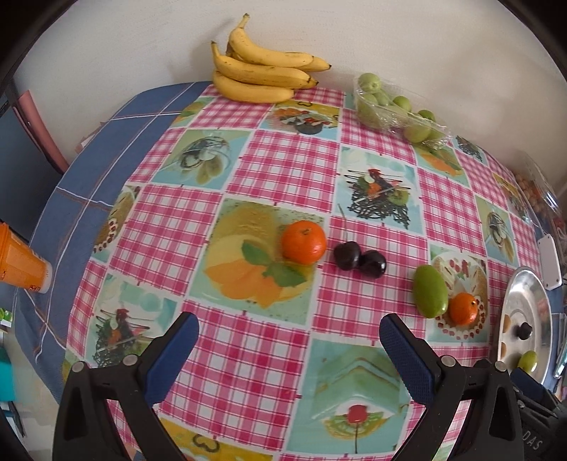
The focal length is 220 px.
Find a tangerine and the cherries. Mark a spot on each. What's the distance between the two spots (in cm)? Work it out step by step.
Tangerine: pixel (304, 243), depth ≈ 18.3 cm
Cherries: pixel (359, 259), depth ≈ 19.3 cm
Offset in the image plane ≈ 5.4 cm
Depth offset = 19.3 - 18.3 = 1.0 cm
Total distance = √(offset in the image plane² + depth offset²) = √(5.4² + 1.0²) = 5.5 cm
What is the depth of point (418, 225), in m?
0.230
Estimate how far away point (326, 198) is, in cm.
24.0
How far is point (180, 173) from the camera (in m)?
0.252
